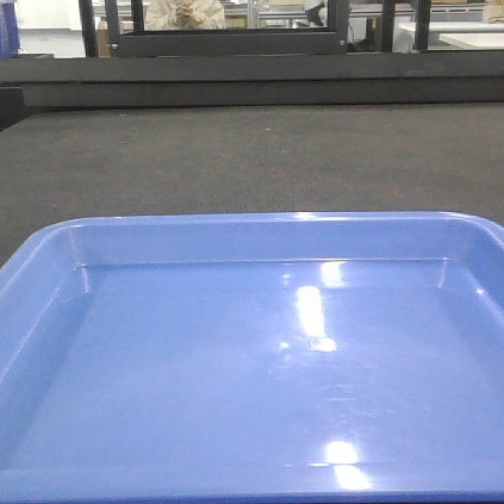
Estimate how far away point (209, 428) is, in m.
0.270
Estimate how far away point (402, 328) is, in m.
0.347
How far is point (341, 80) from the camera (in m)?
0.964
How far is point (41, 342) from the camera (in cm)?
34.2
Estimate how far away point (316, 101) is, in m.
0.984
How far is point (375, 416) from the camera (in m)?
0.277
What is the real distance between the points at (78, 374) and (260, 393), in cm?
9.8
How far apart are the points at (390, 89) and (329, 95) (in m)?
0.100
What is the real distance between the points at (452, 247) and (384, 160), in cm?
26.8
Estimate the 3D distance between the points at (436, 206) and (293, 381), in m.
0.309
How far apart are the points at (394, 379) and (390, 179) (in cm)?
35.5
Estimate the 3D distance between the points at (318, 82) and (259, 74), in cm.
10.0
